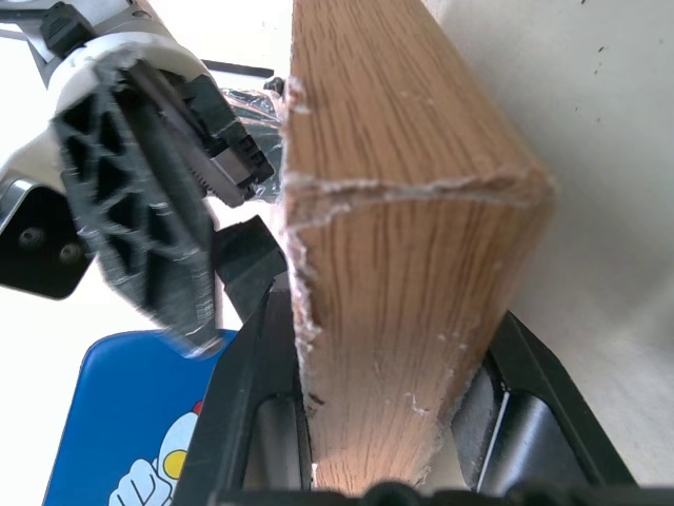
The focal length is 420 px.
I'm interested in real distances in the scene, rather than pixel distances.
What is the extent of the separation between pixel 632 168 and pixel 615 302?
2.6 cm

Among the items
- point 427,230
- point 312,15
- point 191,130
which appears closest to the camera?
point 427,230

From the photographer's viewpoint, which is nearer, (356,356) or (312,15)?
(356,356)

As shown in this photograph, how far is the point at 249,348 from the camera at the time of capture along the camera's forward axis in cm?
6.8

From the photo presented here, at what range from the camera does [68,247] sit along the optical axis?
144mm

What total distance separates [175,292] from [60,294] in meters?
0.079

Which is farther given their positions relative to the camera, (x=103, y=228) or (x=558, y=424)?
(x=103, y=228)

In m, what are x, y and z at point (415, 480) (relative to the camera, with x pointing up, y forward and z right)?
(-0.055, 0.100, 0.019)

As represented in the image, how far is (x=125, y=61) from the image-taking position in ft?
0.376

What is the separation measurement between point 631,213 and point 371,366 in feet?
0.193

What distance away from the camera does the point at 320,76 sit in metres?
0.066

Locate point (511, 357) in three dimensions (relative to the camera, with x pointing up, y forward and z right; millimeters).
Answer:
(-17, 68, 29)

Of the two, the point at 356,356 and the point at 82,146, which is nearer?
the point at 356,356

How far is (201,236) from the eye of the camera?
91 mm

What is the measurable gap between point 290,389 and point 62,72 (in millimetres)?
116

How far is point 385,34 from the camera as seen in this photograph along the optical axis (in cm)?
7.9

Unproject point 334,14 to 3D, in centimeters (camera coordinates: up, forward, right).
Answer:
(4.9, 8.3, 0.0)

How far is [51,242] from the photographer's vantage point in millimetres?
139

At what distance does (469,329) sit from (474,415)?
0.066 feet

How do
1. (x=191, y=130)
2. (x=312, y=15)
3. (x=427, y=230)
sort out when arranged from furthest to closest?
(x=191, y=130)
(x=312, y=15)
(x=427, y=230)

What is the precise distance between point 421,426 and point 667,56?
0.080 meters

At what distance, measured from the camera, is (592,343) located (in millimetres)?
81

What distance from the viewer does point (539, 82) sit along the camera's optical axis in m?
0.099
